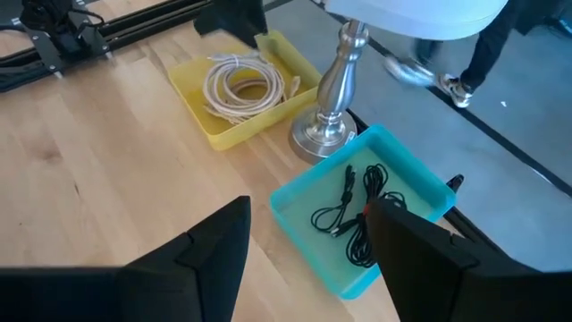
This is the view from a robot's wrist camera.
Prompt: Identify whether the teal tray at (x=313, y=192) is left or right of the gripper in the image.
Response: Going by the photo, right.

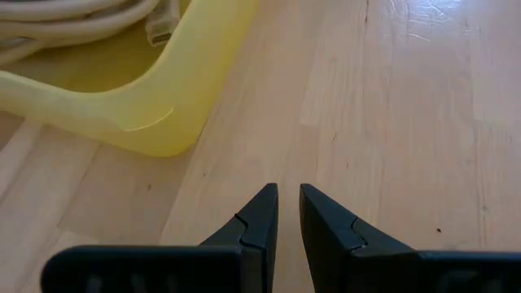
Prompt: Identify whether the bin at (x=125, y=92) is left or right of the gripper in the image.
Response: Going by the photo, left.

